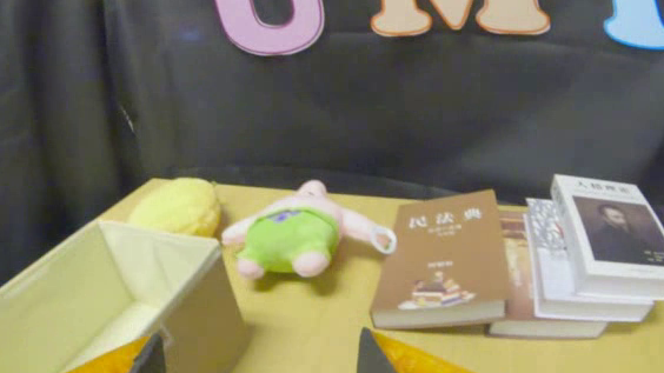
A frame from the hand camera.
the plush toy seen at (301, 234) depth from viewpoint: 48.9 centimetres
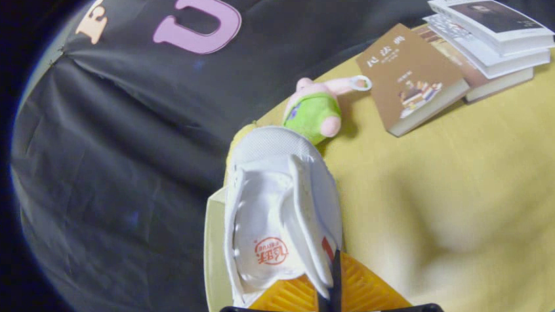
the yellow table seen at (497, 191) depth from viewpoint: 17.0 centimetres
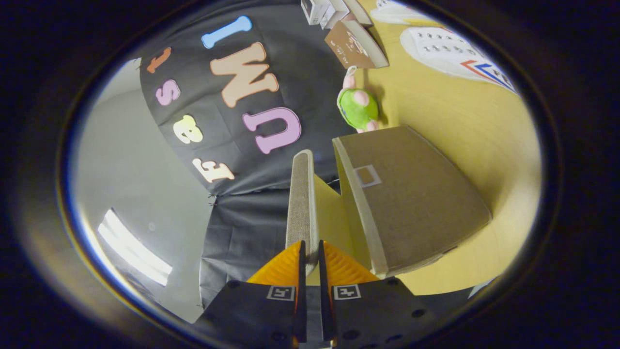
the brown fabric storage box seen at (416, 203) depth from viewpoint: 14.3 centimetres
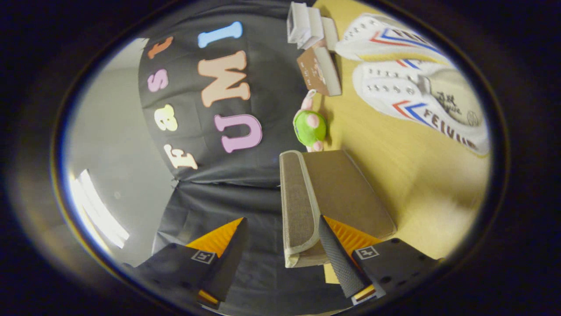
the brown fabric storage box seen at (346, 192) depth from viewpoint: 22.0 centimetres
